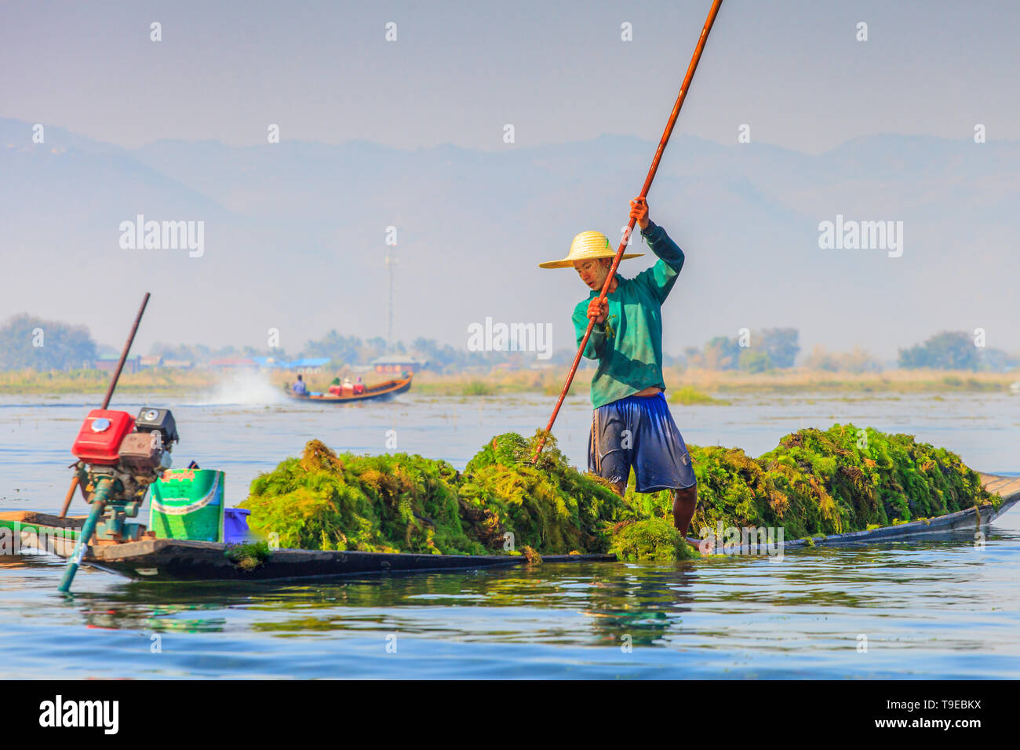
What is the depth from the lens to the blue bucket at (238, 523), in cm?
923.4
